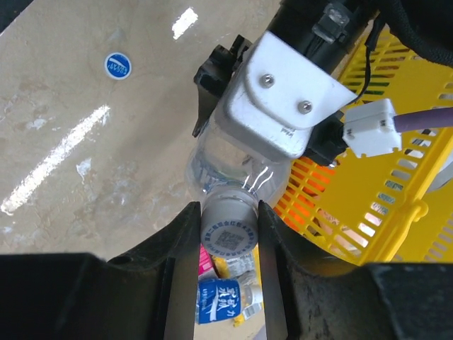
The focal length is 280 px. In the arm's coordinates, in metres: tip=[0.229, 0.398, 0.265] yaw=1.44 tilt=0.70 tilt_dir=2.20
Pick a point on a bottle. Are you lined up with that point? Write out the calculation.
Bottle: pixel (222, 297)
Spot straight below the gripper: (125, 118)
Gap right in the picture ≈ 0.092 m
Gap up in the picture ≈ -0.285 m
Picture right, in the arm's axes = (cos(yaw), sin(yaw)) = (cos(1.44), sin(1.44)) = (0.130, 0.991)
Picture up, in the arm's axes = (-sin(yaw), cos(yaw)) = (-0.991, 0.130)
Move = gap right * picture right + gap up * picture up = 0.092 * (0.130, 0.991) + (-0.285) * (-0.991, 0.130) = (0.294, 0.054) m
Target = tip + move = (0.229, 0.398) + (0.294, 0.054) = (0.523, 0.452) m
Length of the move = sqrt(0.294^2 + 0.054^2) = 0.299 m
Lined up (within 0.02 m)? 0.299 >= 0.02, so no
